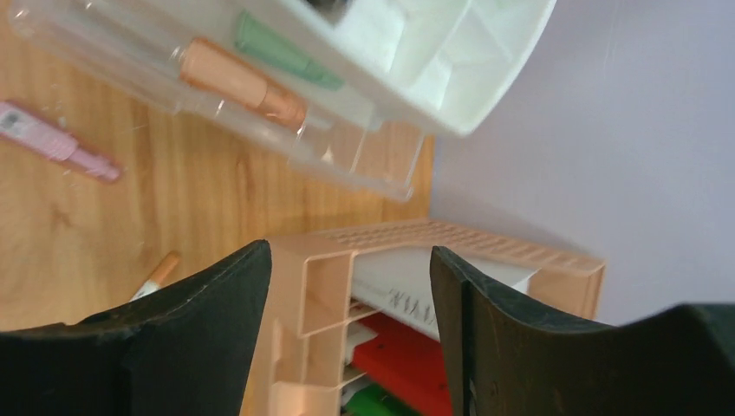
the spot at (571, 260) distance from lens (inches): 18
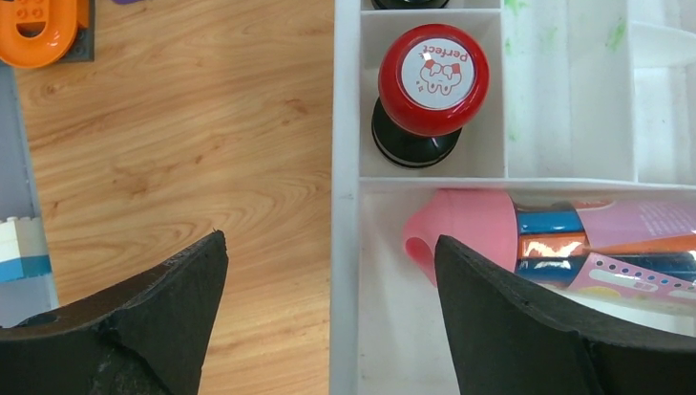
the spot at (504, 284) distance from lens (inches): 4
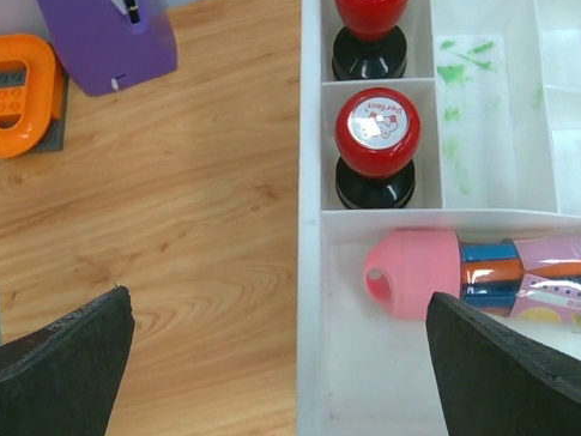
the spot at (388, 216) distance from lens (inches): 9
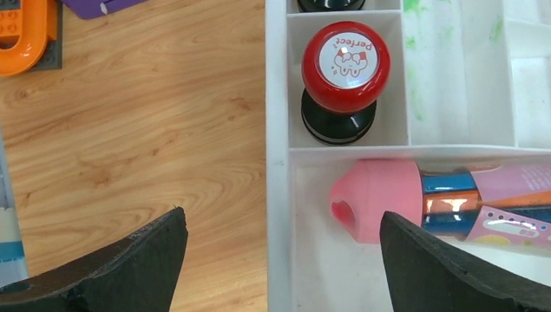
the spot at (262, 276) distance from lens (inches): 16
